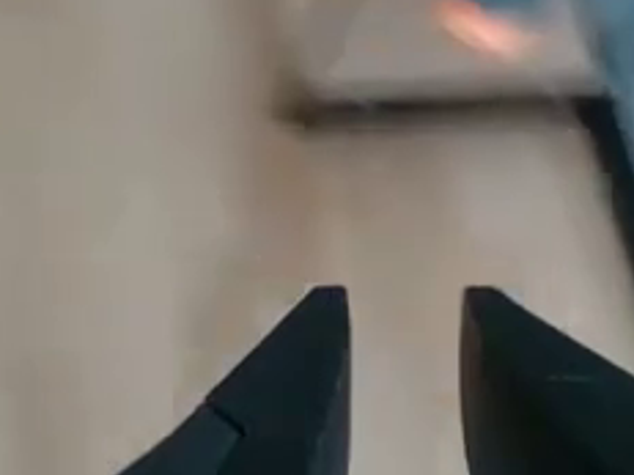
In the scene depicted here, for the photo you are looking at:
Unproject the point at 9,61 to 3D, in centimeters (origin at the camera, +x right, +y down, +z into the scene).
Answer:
(-18.6, -10.7, 52.8)

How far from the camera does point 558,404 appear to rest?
0.075 meters

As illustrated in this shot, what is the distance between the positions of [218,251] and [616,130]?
276 mm

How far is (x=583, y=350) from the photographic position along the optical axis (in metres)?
0.087

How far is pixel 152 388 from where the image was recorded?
48.6 centimetres

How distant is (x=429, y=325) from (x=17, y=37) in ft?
1.000

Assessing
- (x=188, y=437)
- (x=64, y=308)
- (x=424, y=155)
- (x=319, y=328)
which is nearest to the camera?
(x=188, y=437)

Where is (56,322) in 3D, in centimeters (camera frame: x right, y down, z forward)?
(-14.2, 4.6, 48.5)

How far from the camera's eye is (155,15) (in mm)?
562

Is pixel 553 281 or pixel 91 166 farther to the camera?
pixel 553 281

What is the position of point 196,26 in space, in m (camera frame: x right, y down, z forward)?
(-0.078, -0.137, 0.566)

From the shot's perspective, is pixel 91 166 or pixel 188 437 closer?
pixel 188 437

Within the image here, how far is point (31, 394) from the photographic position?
0.470 m

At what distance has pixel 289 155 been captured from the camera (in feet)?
1.806

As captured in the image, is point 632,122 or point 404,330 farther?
point 632,122

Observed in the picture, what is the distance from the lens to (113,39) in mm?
549

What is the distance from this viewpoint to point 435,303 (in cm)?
54.0

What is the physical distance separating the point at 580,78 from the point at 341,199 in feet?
0.561

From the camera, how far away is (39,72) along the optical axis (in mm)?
530

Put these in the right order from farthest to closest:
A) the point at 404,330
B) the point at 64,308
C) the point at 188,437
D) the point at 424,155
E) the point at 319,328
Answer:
1. the point at 424,155
2. the point at 404,330
3. the point at 64,308
4. the point at 319,328
5. the point at 188,437

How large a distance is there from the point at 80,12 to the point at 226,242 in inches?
6.92

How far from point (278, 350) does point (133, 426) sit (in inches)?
16.24

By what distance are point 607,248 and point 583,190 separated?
0.041 metres
